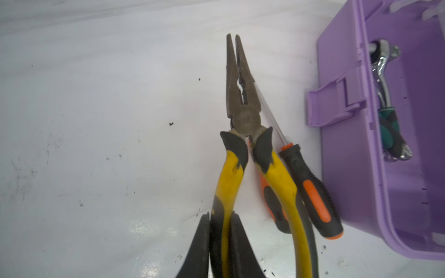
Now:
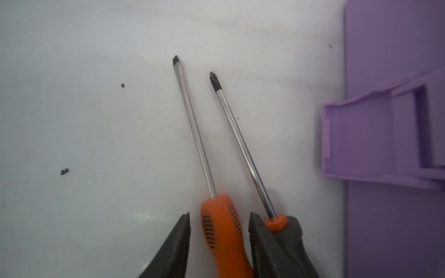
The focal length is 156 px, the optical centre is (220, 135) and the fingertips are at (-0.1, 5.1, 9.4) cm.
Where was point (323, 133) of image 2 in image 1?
[308, 105]
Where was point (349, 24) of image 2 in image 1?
[319, 51]
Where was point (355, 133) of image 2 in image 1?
[323, 103]
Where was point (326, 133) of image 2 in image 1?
[310, 105]
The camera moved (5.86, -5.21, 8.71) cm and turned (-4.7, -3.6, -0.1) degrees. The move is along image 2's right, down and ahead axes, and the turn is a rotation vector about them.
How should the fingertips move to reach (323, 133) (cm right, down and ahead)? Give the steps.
Same point in image 1: (308, 105)
Lens distortion: small, but non-square pixels can throw off triangulation
Estimated depth: about 10.8 cm
Right of the camera = (x - centre x) * depth / focal length = (323 - 220) * 10.8 / 156 = 7.1 cm
Down from the camera = (y - centre y) * depth / focal length = (133 - 135) * 10.8 / 156 = -0.1 cm
Offset = (right, down, depth) - fingertips = (7.1, -0.1, 10.8) - (-0.1, 5.1, 9.4) = (7.2, -5.2, 1.4) cm
Between the fingers? no
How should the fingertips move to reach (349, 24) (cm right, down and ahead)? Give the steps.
Same point in image 1: (319, 51)
Lens distortion: small
Corrected for the turn = (319, 51) rotated by (4.7, 3.6, 0.1) degrees = (339, 30)
Disparity in x = 339 - 349 = -10 px
Pixels from centre = 339 - 220 = 119 px
Depth = (focal length * move right - pixels from centre * move ahead) / disparity = (156 * 5.86 - 119 * 8.71) / (-10) = (914.16 - 1036.49) / (-10) = -122.33 / (-10) = 12.2 cm
Right of the camera: about 10.2 cm
Down from the camera: about -8.1 cm
Offset = (right, down, depth) - fingertips = (10.2, -8.1, 12.2) - (-0.1, 5.1, 9.4) = (10.3, -13.2, 2.8) cm
Between the fingers? no
